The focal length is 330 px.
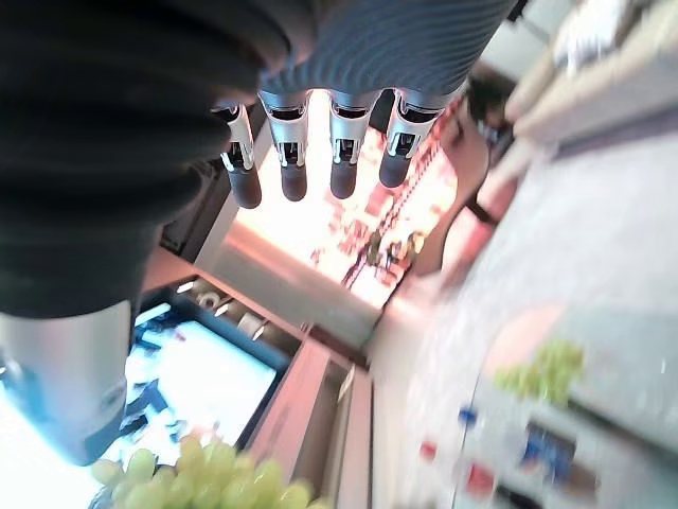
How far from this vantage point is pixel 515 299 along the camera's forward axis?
70.13 inches

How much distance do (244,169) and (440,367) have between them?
7.195ft

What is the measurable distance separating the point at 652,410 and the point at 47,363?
0.755m

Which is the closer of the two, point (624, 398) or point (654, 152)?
point (624, 398)

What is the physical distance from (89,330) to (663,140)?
2.094 metres

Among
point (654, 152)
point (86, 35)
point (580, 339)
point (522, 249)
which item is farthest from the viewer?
point (522, 249)

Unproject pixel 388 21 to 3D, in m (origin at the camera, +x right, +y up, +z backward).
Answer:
(0.013, 0.048, -0.065)

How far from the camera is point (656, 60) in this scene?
4.024 feet

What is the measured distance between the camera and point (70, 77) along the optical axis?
4.0cm

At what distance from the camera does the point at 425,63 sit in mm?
76

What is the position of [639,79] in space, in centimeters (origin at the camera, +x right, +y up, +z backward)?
(130.3, 78.4, -135.5)

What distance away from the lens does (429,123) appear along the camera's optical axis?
0.476 ft

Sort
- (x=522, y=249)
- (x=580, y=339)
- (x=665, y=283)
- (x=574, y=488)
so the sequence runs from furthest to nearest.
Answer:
1. (x=522, y=249)
2. (x=665, y=283)
3. (x=580, y=339)
4. (x=574, y=488)

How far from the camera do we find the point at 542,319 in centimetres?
88.8

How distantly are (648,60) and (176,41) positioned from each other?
74.76 inches

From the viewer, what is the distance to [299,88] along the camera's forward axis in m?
0.090

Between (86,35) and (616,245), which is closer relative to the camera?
(86,35)

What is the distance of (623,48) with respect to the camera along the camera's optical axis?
1.418 m

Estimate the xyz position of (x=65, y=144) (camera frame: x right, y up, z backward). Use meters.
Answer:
(-0.033, 0.016, -0.043)

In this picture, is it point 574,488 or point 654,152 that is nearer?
point 574,488

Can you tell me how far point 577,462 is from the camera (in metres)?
0.557

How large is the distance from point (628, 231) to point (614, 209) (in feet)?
0.693

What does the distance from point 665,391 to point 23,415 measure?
0.766 meters
